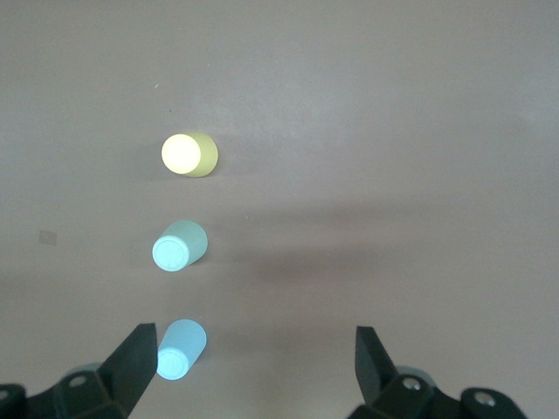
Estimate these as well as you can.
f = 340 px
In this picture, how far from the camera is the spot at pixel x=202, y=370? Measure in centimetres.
approx. 62.5 cm

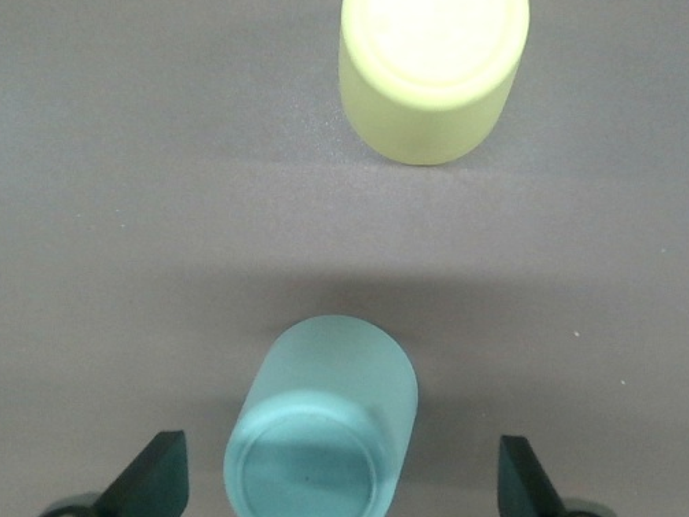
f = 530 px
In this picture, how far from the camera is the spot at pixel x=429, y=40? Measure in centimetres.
approx. 15.6 cm

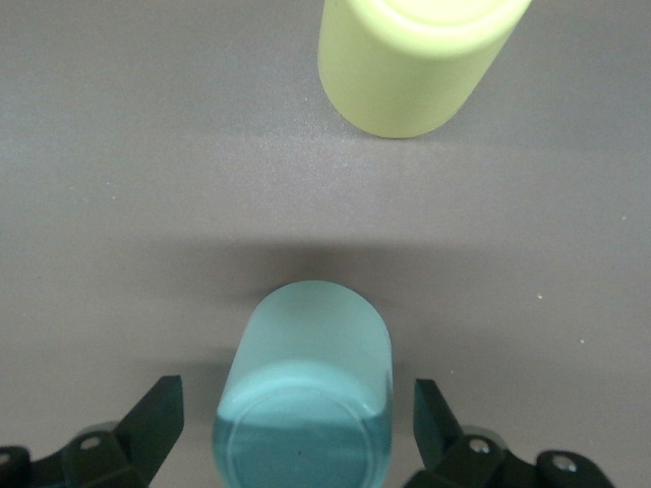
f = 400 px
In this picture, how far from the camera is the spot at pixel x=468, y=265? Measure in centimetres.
approx. 19.4 cm

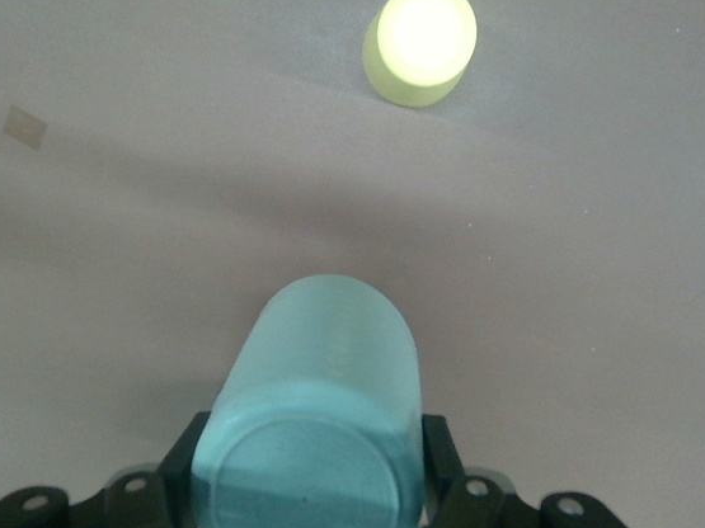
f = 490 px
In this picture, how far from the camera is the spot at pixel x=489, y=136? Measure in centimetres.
approx. 36.9 cm

